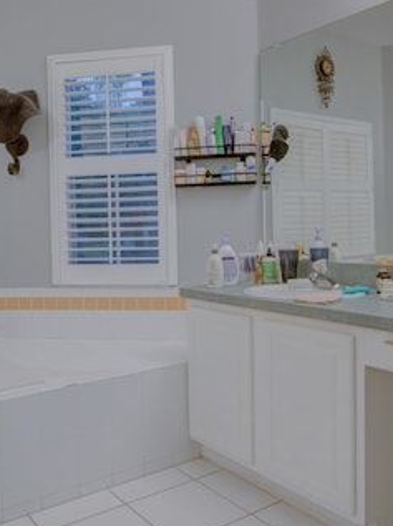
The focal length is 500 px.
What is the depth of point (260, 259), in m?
2.596
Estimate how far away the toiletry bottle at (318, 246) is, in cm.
249.0
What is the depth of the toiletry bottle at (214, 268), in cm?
262.1
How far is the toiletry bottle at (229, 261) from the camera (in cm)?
262.7
